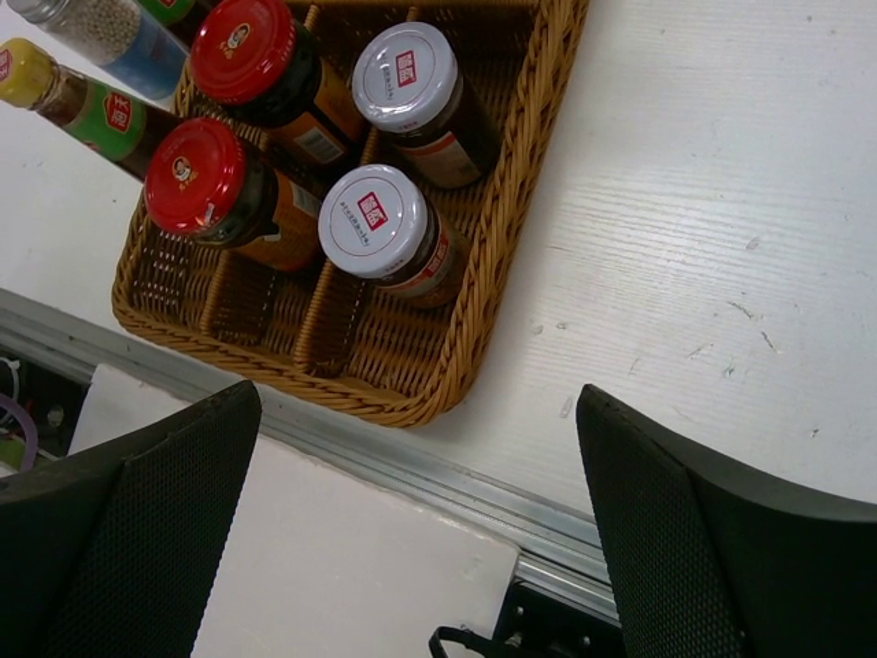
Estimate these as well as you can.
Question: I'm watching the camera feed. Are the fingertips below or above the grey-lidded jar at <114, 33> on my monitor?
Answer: below

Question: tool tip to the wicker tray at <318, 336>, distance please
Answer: 21.1 centimetres

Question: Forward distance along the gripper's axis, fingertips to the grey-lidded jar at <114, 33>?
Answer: 34.0 centimetres

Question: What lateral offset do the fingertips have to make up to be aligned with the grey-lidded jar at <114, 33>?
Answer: left 23.7 centimetres

